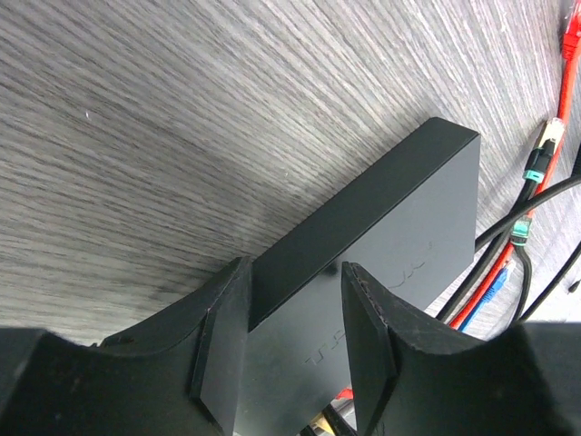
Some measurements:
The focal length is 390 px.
Question: What distance separates the spot at pixel (350, 219) from the camera? A rough figure will do.
Answer: approximately 16 cm

Question: I'd like to know which is nearer the camera: the spot at pixel (369, 220) or the spot at pixel (33, 131).
Answer: the spot at pixel (33, 131)

Question: Which of these is closer to the viewer: the spot at pixel (155, 231) or the spot at pixel (93, 143)?
Answer: the spot at pixel (93, 143)

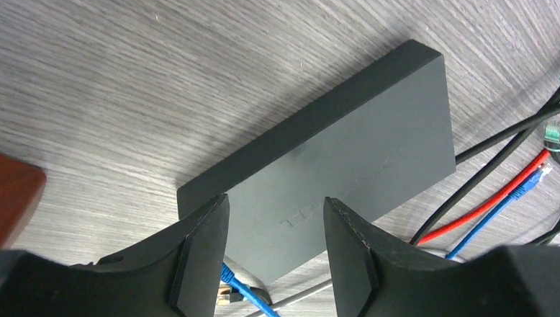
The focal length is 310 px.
Question: What distance separates the spot at pixel (434, 230) from the camera? A rough figure will do.
Answer: approximately 31 cm

Question: I'd like to know which is nearer the camera: the spot at pixel (549, 225) or the spot at pixel (422, 70).
Answer: the spot at pixel (422, 70)

Question: Which of these is closer to the viewer: the spot at pixel (168, 134) or the spot at pixel (106, 65)?
Answer: the spot at pixel (106, 65)

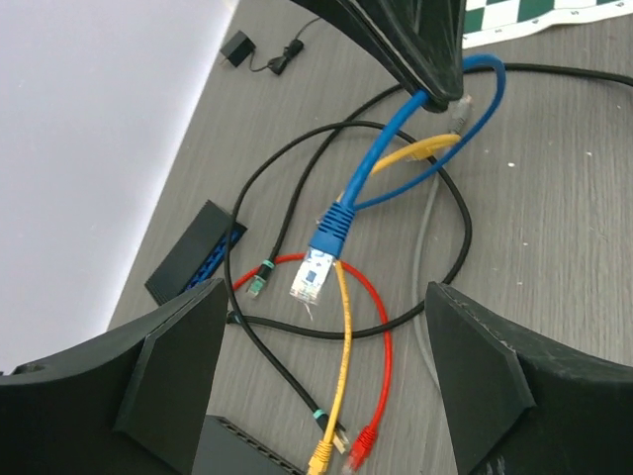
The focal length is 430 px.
Question: What distance separates the spot at pixel (61, 295) from the camera? A rough figure will do.
Answer: approximately 58 cm

Question: I'd like to know which is nearer the camera: the spot at pixel (108, 313) or the spot at pixel (567, 66).
Answer: the spot at pixel (567, 66)

Question: Which of these is closer to the viewer: the spot at pixel (216, 420) or the spot at pixel (72, 203)?
Answer: the spot at pixel (216, 420)

